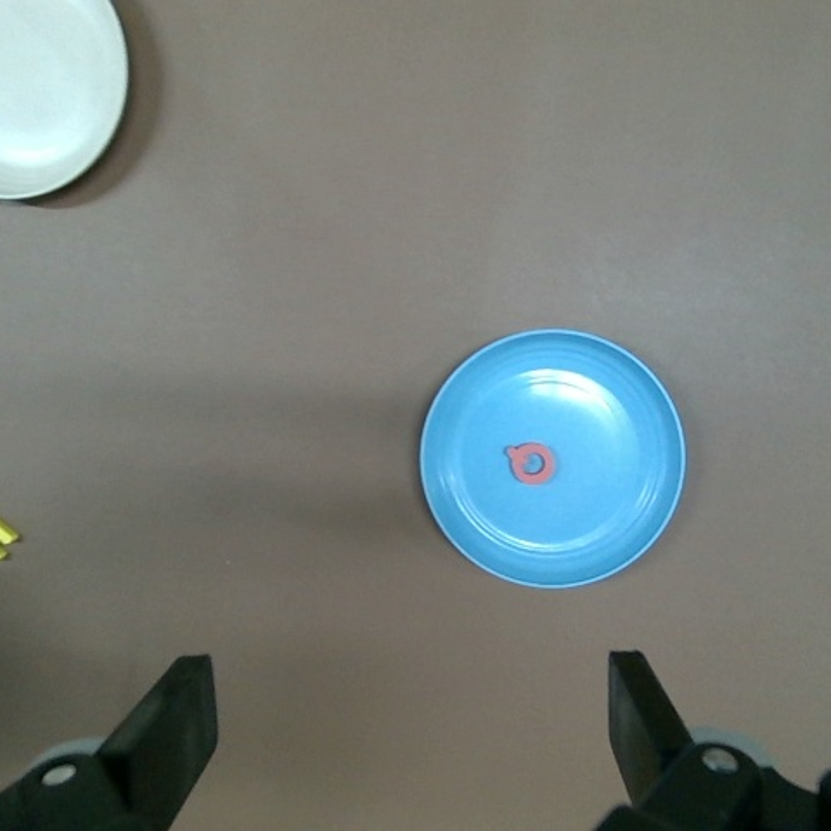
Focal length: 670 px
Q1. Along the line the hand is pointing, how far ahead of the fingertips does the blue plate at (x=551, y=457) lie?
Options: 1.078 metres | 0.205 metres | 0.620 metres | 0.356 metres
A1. 0.356 metres

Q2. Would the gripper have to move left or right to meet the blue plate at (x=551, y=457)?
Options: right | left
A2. right

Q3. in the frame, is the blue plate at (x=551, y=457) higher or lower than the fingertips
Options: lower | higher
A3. higher

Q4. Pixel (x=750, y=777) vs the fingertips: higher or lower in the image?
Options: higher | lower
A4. lower

